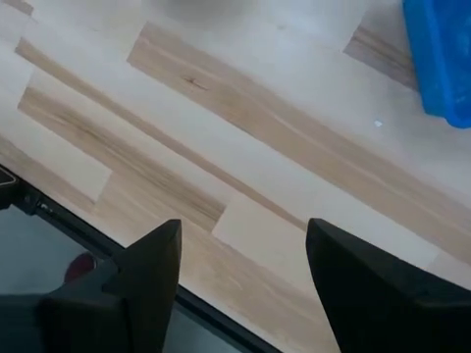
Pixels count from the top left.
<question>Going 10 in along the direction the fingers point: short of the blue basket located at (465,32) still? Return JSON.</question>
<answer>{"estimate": false}</answer>
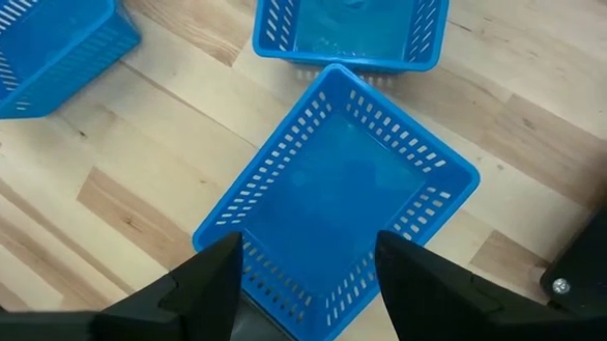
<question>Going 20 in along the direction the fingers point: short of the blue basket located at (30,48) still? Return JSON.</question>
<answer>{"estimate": false}</answer>
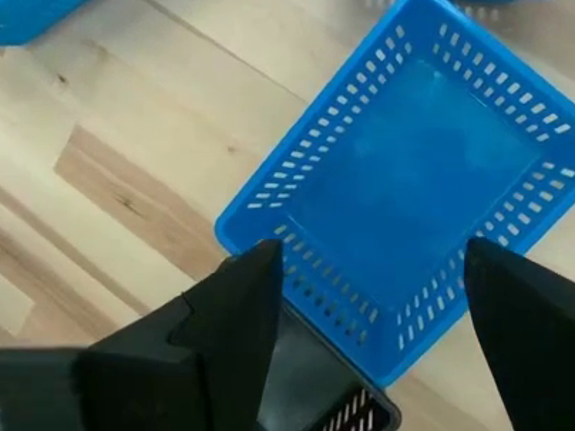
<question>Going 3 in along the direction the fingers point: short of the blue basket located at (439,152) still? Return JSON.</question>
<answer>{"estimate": true}</answer>
